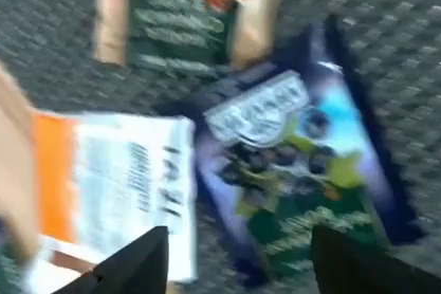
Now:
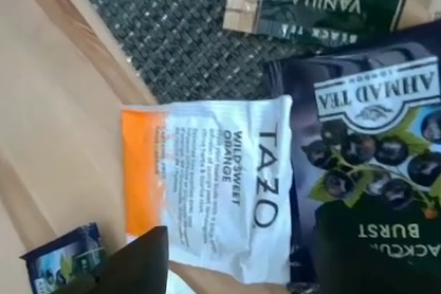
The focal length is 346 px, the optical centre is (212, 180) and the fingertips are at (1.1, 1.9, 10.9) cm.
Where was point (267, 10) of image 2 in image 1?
[133, 44]
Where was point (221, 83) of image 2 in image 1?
[99, 100]
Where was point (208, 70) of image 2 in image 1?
[87, 90]
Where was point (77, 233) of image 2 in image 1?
out of view
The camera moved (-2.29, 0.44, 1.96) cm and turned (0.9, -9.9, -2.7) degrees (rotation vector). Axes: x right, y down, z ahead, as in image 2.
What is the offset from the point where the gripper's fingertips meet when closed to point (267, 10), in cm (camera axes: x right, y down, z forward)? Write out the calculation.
Same point in image 1: (133, 44)
Lens distortion: small
With the camera's turn undone = (133, 44) rotated by (-0.9, 9.9, 2.7) degrees = (200, 51)
Parallax in x = 200 - 267 = -67 px
Pixels from centre = 200 - 212 = -12 px
Depth = (focal length * move right - pixels from centre * move ahead) / parallax = (346 * (-2.29) - (-12) * 1.96) / (-67) = (-792.34 - (-23.52)) / (-67) = -768.82 / (-67) = 11.5 cm
Right of the camera = (x - centre x) * depth / focal length = (267 - 212) * 11.5 / 346 = 1.8 cm
Down from the camera = (y - centre y) * depth / focal length = (10 - 180) * 11.5 / 346 = -5.7 cm
Offset = (right, down, depth) - fingertips = (1.8, -5.7, 11.5) - (1.1, 1.9, 10.9) = (0.7, -7.6, 0.6) cm
If I closed now, would that point be between the fingertips? no
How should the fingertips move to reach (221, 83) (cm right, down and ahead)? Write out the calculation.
Same point in image 1: (99, 100)
Lens distortion: small
With the camera's turn undone = (99, 100) rotated by (-0.9, 9.9, 2.7) degrees = (166, 105)
Parallax in x = 166 - 221 = -55 px
Pixels from centre = 166 - 212 = -46 px
Depth = (focal length * move right - pixels from centre * move ahead) / parallax = (346 * (-2.29) - (-46) * 1.96) / (-55) = (-792.34 - (-90.16)) / (-55) = -702.18 / (-55) = 12.8 cm
Right of the camera = (x - centre x) * depth / focal length = (221 - 212) * 12.8 / 346 = 0.3 cm
Down from the camera = (y - centre y) * depth / focal length = (83 - 180) * 12.8 / 346 = -3.6 cm
Offset = (right, down, depth) - fingertips = (0.3, -3.6, 12.8) - (1.1, 1.9, 10.9) = (-0.8, -5.5, 1.9) cm
If I closed now, would that point be between the fingertips? no
